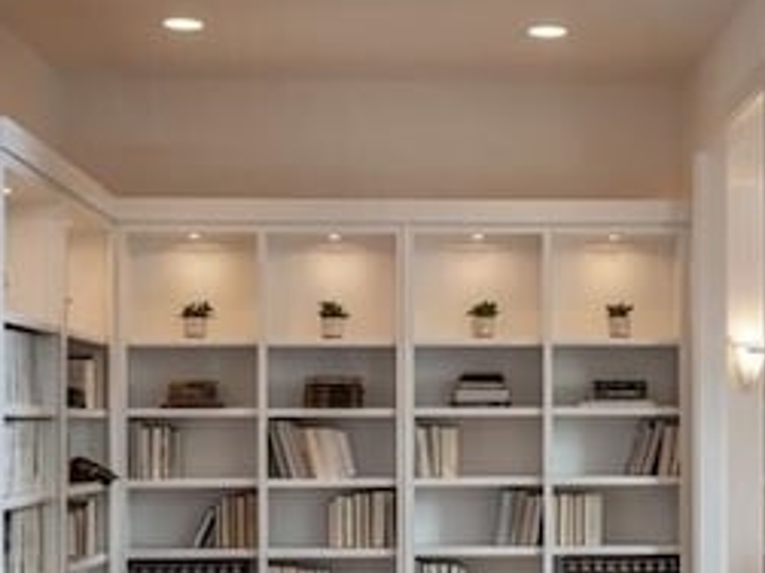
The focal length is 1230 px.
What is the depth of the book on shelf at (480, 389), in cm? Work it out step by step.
Opposite edges: (451, 389), (509, 390)
Real span ≈ 26.8 cm
Span in the image = √((509 − 451)² + (390 − 389)²) = 58 px
Distance from the camera = focal length × real span ÷ span in the image = 1230 × 26.8 ÷ 58 = 568.3 cm
